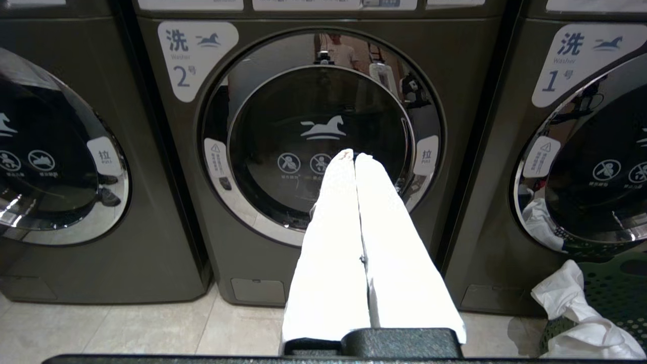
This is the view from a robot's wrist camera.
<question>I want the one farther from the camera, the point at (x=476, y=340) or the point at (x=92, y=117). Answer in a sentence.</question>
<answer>Measured from the camera, the farther of the point at (x=476, y=340) and the point at (x=92, y=117) is the point at (x=476, y=340).</answer>
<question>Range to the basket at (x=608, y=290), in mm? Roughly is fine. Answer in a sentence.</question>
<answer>The basket at (x=608, y=290) lies at roughly 886 mm from the camera.</answer>
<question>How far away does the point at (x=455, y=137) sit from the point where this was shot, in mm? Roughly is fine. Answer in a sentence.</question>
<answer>The distance between the lens and the point at (x=455, y=137) is 742 mm.</answer>
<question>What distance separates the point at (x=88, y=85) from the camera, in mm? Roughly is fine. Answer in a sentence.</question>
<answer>Measured from the camera, the point at (x=88, y=85) is 673 mm away.</answer>
